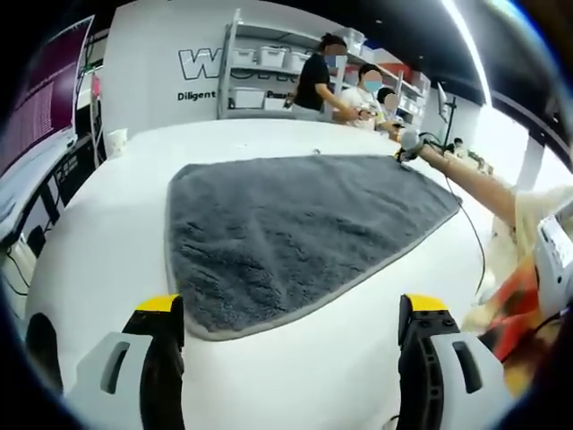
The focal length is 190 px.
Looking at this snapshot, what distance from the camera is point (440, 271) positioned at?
183 millimetres

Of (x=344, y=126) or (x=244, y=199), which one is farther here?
(x=344, y=126)

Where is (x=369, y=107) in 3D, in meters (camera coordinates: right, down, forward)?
(0.700, -0.943, 1.375)

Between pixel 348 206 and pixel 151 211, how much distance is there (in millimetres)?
292

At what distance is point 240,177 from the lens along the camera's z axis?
310 mm

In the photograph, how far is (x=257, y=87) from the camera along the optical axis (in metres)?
2.263

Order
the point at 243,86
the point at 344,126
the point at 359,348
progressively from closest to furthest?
the point at 359,348 → the point at 344,126 → the point at 243,86

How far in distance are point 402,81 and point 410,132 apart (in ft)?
11.793

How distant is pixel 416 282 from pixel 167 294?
10.00 inches

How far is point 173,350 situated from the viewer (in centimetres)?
5.7

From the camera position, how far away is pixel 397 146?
38.46 inches

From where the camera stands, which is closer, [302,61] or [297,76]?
[302,61]

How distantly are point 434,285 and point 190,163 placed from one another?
48.3 cm

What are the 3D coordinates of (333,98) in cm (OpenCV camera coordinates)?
(35.9, -95.6, 132.6)

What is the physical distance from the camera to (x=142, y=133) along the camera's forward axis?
691 mm

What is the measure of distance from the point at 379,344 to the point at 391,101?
8.026ft

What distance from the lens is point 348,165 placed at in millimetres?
447

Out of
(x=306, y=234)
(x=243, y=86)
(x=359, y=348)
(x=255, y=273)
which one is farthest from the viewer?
(x=243, y=86)

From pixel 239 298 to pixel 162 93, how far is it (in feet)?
9.017

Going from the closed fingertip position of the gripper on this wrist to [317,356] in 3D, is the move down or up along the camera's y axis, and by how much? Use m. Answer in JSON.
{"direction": "down", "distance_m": 0.053}

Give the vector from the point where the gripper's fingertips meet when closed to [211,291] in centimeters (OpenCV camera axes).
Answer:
(-6.0, 1.0, 0.9)

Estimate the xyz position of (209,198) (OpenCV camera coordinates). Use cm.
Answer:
(-11.3, -2.3, 24.8)

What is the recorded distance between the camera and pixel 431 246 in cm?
22.5

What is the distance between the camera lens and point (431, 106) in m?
3.437

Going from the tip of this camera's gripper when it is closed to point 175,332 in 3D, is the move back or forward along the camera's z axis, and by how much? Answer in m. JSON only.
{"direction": "back", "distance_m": 0.054}

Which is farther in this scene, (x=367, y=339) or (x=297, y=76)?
(x=297, y=76)

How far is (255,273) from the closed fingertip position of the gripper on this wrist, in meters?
0.041
